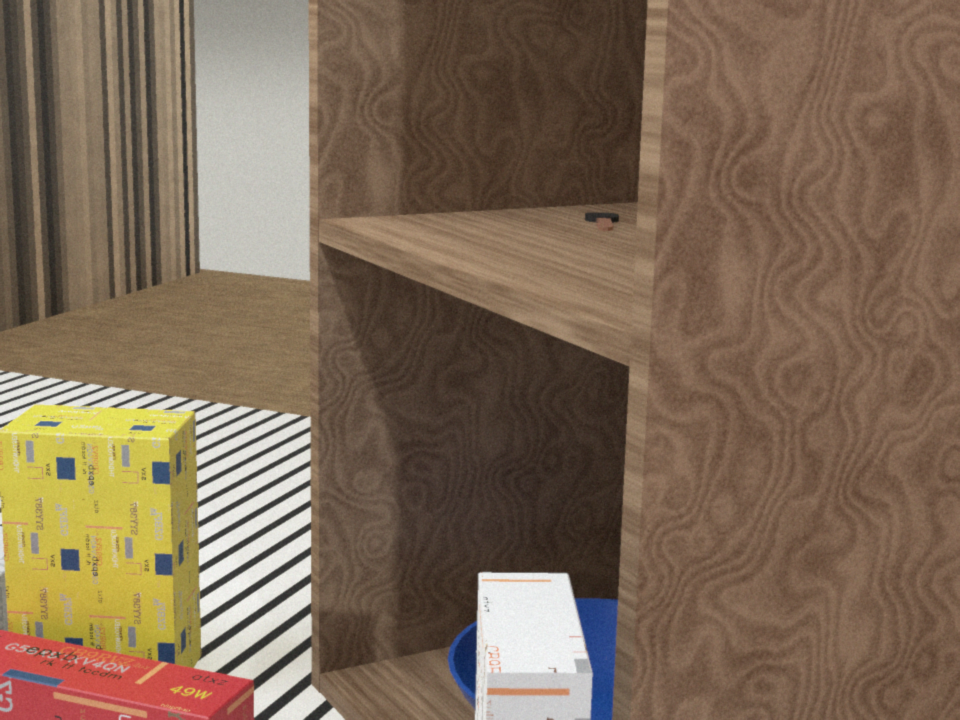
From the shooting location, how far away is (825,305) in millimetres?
570

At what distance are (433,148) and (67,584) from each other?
32.6 cm

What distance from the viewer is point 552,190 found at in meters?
0.868

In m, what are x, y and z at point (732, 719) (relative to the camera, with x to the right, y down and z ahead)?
(0.102, 0.145, 0.595)

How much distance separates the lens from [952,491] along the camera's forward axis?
24.71 inches

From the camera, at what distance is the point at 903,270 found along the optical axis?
585 millimetres

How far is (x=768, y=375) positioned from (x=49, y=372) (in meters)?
3.895

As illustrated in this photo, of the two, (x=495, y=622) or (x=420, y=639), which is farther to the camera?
(x=420, y=639)

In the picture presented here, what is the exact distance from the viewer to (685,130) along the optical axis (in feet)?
1.705

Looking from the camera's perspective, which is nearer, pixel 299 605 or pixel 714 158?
pixel 714 158

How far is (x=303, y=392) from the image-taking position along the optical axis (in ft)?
13.363

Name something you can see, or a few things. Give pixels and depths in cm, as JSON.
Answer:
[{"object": "box", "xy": [103, 529], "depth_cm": 83.5}]

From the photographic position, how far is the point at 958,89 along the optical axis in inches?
22.74

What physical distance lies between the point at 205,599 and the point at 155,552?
6.72 inches

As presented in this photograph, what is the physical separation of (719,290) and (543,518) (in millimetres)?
399

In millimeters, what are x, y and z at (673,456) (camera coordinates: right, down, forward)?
(72, 36, 550)

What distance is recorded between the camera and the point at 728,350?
0.551m

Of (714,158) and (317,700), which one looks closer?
(714,158)
